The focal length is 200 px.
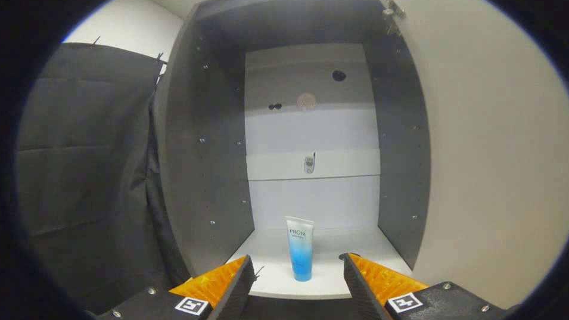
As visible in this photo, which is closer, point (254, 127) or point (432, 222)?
point (432, 222)

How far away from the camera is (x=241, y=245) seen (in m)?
0.168

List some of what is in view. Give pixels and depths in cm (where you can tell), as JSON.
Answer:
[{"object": "cabinet door", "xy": [487, 149]}, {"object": "hinge", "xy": [391, 13]}, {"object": "black cloth", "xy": [88, 174]}, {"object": "tube", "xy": [299, 248], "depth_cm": 10.6}, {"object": "back panel", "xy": [313, 133], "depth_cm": 19.3}]

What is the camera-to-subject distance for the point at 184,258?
3.62 inches

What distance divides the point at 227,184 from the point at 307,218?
0.304ft

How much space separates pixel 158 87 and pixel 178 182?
466 millimetres

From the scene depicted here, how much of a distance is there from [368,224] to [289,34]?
0.816 feet

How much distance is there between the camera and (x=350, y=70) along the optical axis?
18.9cm

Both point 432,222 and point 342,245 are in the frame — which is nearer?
point 432,222

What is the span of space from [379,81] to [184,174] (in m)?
0.184

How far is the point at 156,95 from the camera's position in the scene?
389mm

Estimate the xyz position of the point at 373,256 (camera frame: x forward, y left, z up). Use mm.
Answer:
(125, -69, -87)

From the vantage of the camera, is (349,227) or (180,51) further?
(349,227)

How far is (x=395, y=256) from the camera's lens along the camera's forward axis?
0.383 feet

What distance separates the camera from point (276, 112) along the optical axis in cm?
20.1

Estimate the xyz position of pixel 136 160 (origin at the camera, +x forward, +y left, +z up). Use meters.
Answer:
(0.328, 0.316, 0.009)

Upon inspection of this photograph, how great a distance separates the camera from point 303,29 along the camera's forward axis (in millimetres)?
156

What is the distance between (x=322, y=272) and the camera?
0.378 feet
